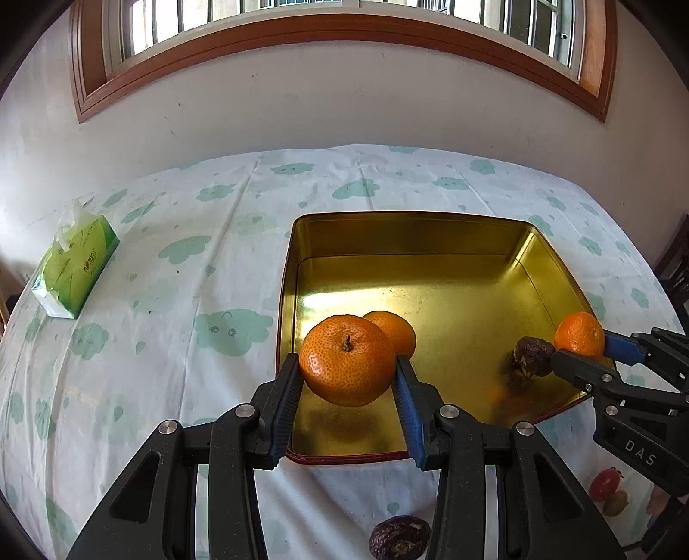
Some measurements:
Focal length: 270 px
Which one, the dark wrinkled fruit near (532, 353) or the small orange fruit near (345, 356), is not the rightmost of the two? The small orange fruit
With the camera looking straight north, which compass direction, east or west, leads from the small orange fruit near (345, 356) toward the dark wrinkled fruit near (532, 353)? East
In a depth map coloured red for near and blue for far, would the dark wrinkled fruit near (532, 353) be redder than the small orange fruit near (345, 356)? No
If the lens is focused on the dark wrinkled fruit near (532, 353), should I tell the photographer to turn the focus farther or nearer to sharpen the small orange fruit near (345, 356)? Nearer
